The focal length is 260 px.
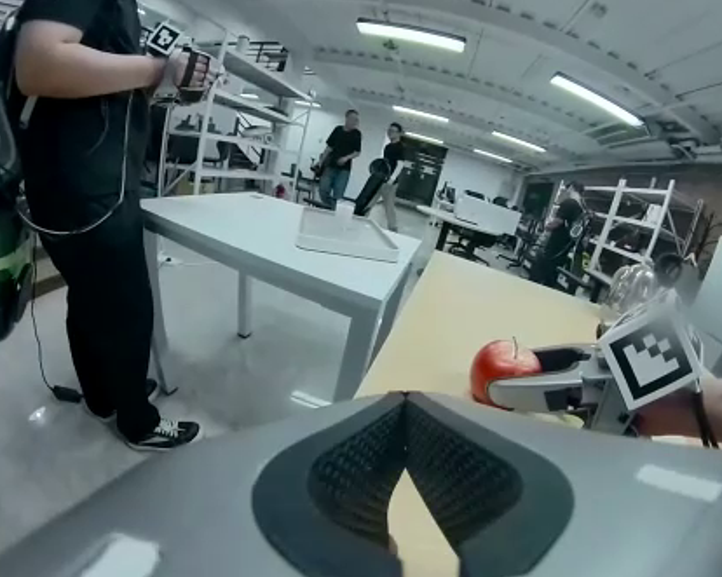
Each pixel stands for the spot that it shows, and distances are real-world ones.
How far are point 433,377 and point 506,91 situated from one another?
15.481ft

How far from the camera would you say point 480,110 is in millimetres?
4005

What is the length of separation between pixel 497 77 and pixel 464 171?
198.5 cm

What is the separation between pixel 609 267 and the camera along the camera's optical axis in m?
2.91

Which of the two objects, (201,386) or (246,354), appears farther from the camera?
(246,354)

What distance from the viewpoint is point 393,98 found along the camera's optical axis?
14.863 ft

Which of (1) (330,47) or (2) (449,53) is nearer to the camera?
(2) (449,53)

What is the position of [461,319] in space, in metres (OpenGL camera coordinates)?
(0.188, -0.061, -0.472)

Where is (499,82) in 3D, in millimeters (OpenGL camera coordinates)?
(1981, 3073, -2902)

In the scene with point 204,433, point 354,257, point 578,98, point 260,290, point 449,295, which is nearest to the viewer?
point 449,295

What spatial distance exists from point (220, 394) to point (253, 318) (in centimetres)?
59.8

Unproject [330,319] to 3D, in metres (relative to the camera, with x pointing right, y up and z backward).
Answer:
(-0.206, -0.211, -1.774)

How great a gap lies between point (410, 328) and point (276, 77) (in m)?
3.47

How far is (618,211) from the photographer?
2.79 meters

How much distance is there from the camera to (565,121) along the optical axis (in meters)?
2.94

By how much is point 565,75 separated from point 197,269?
3.82 meters

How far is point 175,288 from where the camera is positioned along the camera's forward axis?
5.450ft

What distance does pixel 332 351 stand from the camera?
150.3 centimetres

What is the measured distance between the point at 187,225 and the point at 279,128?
155.60 inches

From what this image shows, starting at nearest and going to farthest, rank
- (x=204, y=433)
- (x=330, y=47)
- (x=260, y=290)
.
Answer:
1. (x=204, y=433)
2. (x=260, y=290)
3. (x=330, y=47)

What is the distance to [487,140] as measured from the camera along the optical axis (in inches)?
169.11

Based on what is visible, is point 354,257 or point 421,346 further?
point 354,257

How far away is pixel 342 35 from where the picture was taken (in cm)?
287.3
